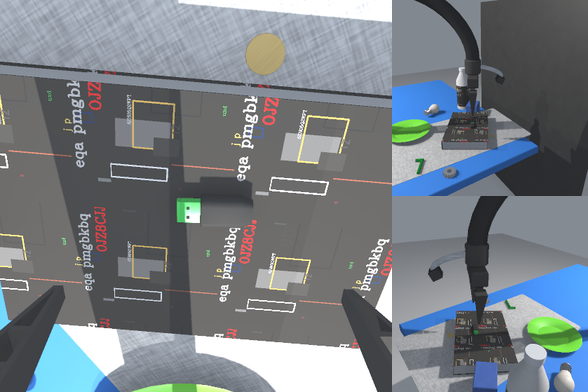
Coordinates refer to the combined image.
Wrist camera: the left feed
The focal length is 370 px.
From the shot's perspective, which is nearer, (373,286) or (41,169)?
(41,169)

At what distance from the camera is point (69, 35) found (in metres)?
0.187

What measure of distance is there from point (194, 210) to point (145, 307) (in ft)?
0.259

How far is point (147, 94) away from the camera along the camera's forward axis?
16.8 centimetres

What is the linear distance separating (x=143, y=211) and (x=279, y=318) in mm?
108

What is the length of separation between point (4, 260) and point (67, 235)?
0.141 ft

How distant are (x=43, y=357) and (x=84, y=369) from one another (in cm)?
3.4

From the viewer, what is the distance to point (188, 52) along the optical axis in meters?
0.189

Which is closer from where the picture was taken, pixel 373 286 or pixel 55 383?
pixel 373 286

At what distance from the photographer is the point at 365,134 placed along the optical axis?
6.82 inches

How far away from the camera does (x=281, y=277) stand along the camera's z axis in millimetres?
213

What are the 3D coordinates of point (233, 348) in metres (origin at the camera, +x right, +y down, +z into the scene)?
(0.029, 0.118, 0.286)

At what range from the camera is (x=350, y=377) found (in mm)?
297

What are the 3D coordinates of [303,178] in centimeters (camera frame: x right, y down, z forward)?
(5.3, -0.9, 18.4)

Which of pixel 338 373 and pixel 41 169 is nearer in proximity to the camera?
pixel 41 169

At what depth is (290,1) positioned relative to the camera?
17.7 centimetres

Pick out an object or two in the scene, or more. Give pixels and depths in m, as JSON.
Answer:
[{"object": "book", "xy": [167, 146], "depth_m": 0.179}, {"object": "coin", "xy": [265, 54], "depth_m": 0.186}, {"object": "plug", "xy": [216, 210], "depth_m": 0.183}]

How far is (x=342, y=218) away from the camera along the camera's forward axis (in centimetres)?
19.4
